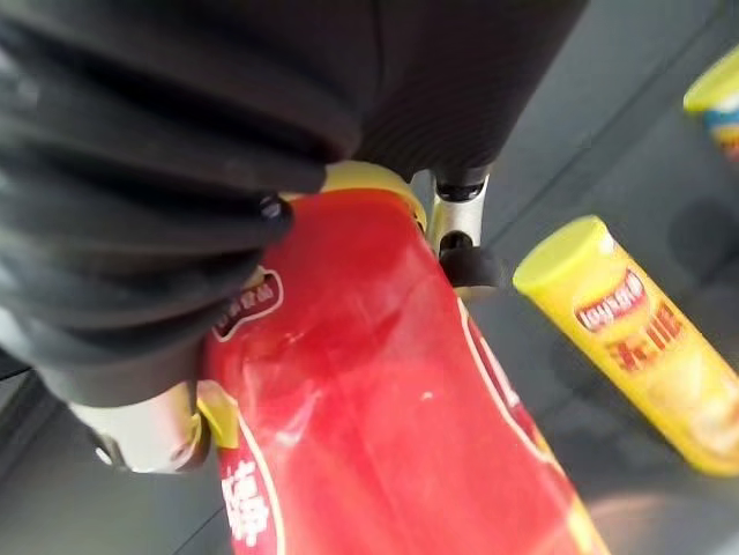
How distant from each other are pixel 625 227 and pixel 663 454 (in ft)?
0.72

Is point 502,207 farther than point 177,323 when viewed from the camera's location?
Yes

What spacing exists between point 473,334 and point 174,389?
6.3 centimetres

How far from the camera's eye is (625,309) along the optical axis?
23.1cm

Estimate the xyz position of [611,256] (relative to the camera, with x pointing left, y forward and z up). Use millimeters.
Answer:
(-161, 225, 25)

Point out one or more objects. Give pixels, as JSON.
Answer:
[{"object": "red chip can", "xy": [393, 439]}, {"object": "yellow can", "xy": [628, 337]}]

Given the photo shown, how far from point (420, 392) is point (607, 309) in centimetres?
22.5

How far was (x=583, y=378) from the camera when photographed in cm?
42.0

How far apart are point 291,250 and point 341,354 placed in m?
0.03

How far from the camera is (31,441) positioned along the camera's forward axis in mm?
570

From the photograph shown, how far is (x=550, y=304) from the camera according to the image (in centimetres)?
25.9

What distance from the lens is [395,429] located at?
0.07 metres

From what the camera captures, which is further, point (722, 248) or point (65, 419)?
point (65, 419)

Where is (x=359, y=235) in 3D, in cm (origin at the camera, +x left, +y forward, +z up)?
(-0.2, 8.5, 1.4)

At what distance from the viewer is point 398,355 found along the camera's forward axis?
0.07 metres

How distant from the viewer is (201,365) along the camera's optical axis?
7.8cm

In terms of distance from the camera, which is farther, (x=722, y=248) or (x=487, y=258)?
(x=722, y=248)

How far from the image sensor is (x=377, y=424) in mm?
69
